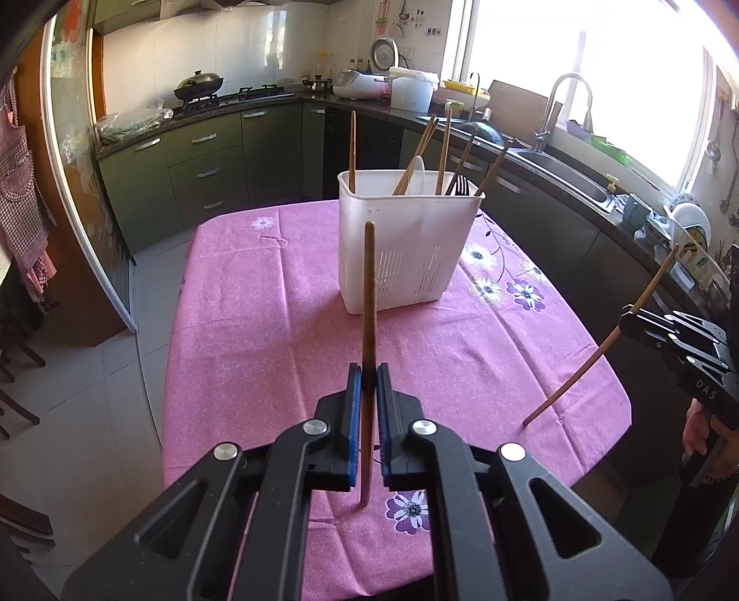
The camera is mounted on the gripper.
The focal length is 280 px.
How much distance separates the camera from point x=572, y=288? Report lengths in meters. Approx. 0.699 m.
Which is at a greater distance from the camera, point x=404, y=273 or point x=498, y=206? Point x=498, y=206.
Where along the depth axis is point x=198, y=133, counting from the camera? Report lengths in meters. Approx. 1.159 m.
need distance point x=198, y=133 to point x=572, y=288
Report lengths in meters. Approx. 1.853 m.
